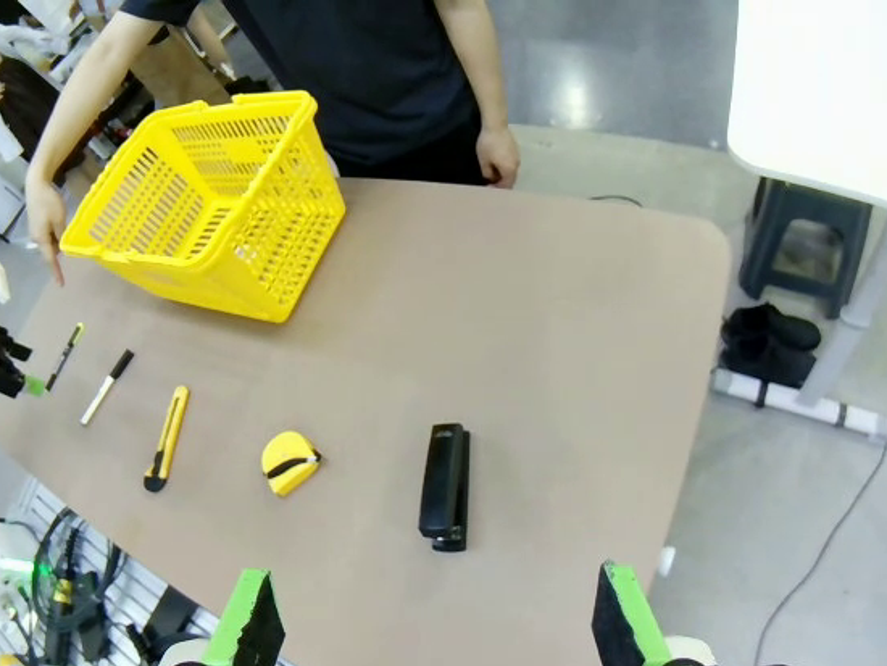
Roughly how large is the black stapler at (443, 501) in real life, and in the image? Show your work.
Real size ≈ 11.8 cm
Edge pixels: (442, 550), (446, 424)
Size in pixels = sqrt((446 - 442)^2 + (550 - 424)^2) = 126 px
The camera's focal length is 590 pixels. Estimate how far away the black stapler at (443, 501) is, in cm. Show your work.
Distance = focal length * real size / size in pixels = 590 * 11.8 / 126 = 55.3 cm
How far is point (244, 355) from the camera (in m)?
0.727
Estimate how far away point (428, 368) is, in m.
0.628
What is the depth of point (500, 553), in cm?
52.6
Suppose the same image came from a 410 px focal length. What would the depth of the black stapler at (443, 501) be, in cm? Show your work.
Distance = focal length * real size / size in pixels = 410 * 11.8 / 126 = 38.4 cm
